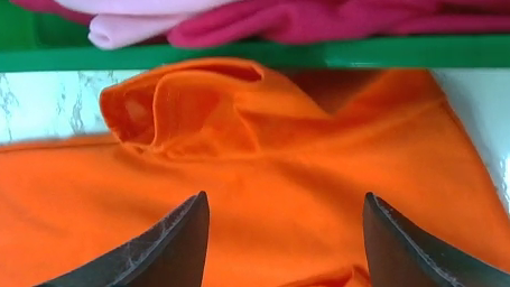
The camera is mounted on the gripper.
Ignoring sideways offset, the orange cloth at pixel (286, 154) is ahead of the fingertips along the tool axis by three inches.
